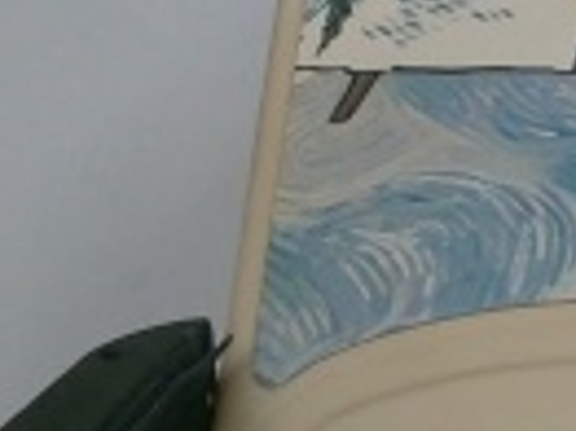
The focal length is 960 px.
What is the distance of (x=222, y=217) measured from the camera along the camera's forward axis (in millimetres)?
276

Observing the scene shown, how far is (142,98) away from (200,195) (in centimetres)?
4.5

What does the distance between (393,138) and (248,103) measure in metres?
0.210

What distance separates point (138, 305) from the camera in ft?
0.860

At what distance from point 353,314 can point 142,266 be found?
0.617 feet

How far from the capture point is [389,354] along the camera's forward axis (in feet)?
0.274

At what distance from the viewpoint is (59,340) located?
0.259 m

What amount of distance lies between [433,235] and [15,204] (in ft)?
0.725

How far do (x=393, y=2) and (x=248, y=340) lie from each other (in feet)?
0.134

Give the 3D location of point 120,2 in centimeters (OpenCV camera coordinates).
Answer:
(-5.2, -6.9, 34.1)

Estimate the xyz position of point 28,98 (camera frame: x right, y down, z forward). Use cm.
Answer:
(-7.6, -3.4, 31.8)

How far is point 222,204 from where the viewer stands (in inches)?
10.99

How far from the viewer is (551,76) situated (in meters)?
0.095

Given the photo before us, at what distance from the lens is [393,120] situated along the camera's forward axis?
3.82 inches

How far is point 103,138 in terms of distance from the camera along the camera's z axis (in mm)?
303

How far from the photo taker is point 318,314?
8.8cm

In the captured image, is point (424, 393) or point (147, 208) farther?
point (147, 208)

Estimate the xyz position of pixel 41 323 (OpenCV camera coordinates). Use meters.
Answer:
(-0.062, 0.029, 0.263)

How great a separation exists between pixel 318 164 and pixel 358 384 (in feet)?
0.078
